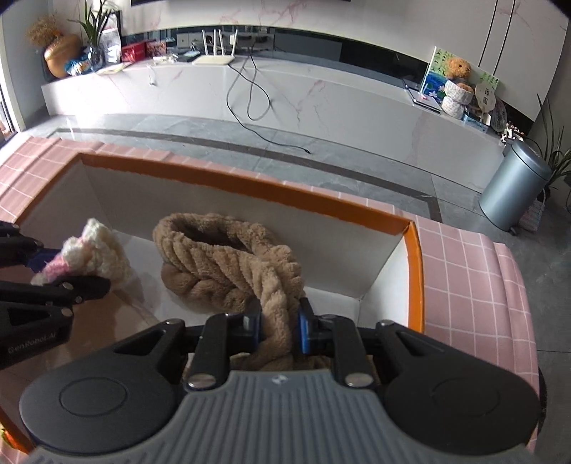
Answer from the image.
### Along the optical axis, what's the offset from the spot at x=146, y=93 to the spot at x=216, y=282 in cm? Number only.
-104.6

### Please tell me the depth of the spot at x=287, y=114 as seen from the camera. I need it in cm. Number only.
116.4

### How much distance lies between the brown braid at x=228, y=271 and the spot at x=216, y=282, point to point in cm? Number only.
1.6

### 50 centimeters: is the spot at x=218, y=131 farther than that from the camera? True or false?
True.

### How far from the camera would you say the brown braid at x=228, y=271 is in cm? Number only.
14.5

